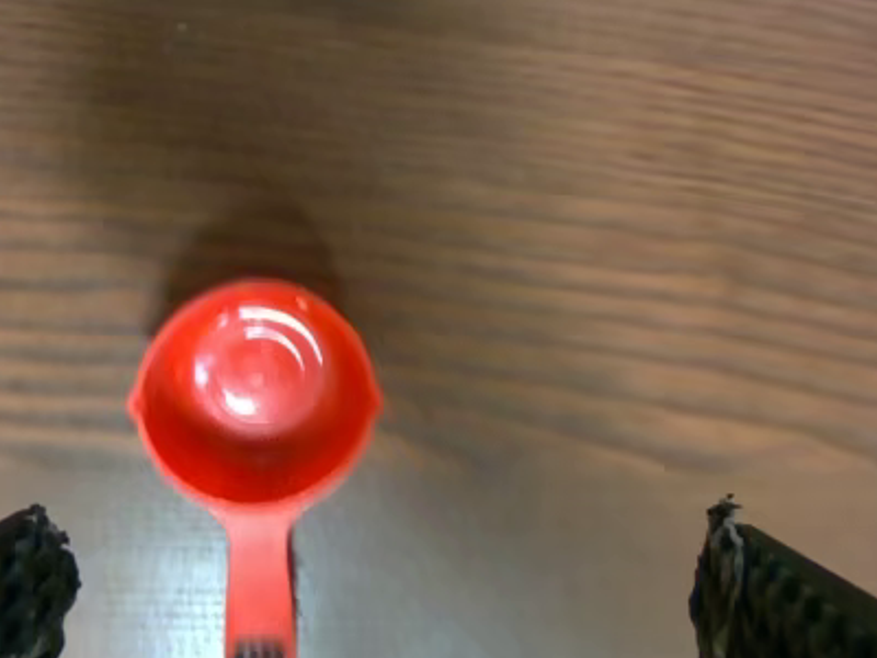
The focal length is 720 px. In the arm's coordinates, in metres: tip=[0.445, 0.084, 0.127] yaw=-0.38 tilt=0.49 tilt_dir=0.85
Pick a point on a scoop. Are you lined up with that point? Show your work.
Scoop: at (255, 398)
Where the gripper would land: (314, 424)
Error right in the image ≈ -0.017 m
Error up in the image ≈ 0.007 m
Image right, in the arm's axes = (cos(yaw), sin(yaw)) = (cos(-0.38), sin(-0.38)) = (0.929, -0.371)
Image up, in the arm's axes = (-sin(yaw), cos(yaw)) = (0.371, 0.929)
Move = error right · image right + error up · image up = -0.017 · (0.929, -0.371) + 0.007 · (0.371, 0.929) = (-0.013, 0.013) m
Target = tip + move = (0.445, 0.084) + (-0.013, 0.013) = (0.432, 0.097) m
Length of the move = √((-0.013)² + 0.013²) = 0.018 m
Lined up (within 0.02 m)? 0.018 < 0.02, so yes
